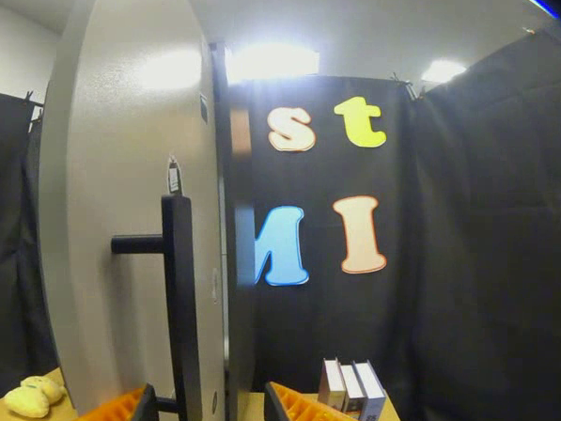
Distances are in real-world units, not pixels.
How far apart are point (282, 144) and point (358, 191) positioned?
1.038 feet

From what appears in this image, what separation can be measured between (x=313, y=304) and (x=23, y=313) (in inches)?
45.05

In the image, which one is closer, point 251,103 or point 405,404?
point 405,404

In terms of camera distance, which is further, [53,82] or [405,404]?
[405,404]

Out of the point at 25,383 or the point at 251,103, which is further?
the point at 251,103

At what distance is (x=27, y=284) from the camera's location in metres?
0.88

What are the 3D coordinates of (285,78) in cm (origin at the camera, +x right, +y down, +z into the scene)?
(4.5, -59.9, 112.1)

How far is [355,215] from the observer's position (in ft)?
3.34

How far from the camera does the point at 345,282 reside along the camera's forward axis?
0.97 metres

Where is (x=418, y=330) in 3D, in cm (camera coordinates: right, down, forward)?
(47.9, 41.8, 87.6)

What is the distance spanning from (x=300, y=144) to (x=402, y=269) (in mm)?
597

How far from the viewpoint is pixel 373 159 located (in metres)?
1.07

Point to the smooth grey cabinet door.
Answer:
(118, 217)

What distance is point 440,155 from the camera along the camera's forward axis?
95.5 centimetres

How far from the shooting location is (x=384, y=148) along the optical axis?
1.08 metres

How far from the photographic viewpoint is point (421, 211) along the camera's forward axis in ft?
3.25

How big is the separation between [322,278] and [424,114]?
0.81 m

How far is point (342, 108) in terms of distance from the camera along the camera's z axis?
110.8 cm
